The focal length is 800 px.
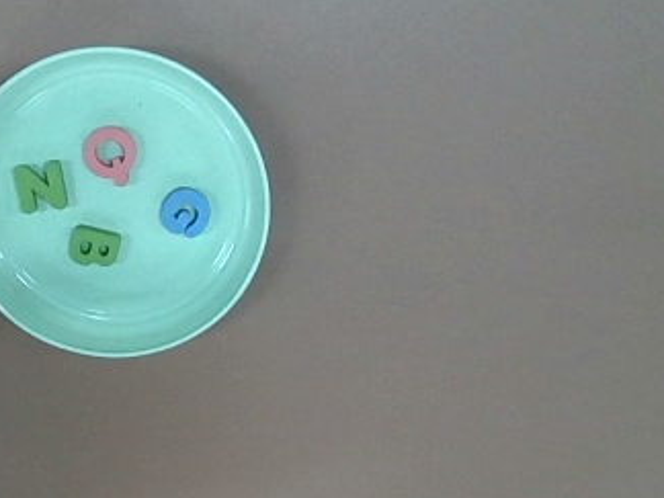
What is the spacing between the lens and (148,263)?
1.700 ft

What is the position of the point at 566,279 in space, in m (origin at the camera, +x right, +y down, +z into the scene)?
(0.160, 0.022, 0.579)

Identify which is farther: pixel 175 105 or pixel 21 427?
pixel 21 427

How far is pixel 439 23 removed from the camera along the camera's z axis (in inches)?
20.20

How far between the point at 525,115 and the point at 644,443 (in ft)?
0.898

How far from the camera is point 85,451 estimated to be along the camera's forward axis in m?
0.553

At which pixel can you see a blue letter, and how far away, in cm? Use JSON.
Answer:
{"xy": [189, 214], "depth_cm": 51.0}

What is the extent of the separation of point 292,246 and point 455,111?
0.447 feet

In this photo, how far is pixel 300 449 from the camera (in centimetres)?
58.2

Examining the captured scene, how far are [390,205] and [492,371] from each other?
0.149 meters

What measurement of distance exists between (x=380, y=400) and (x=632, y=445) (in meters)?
0.201

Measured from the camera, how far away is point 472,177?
54.5 cm

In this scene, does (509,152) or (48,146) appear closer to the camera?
(48,146)

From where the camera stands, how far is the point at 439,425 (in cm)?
59.6

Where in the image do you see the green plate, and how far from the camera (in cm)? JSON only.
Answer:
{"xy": [111, 201], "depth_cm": 50.3}

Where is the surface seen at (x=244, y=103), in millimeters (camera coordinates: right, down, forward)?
(-56, -92, 505)

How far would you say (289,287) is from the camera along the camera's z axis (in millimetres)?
545

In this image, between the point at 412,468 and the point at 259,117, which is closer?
the point at 259,117

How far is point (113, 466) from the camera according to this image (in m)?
0.560
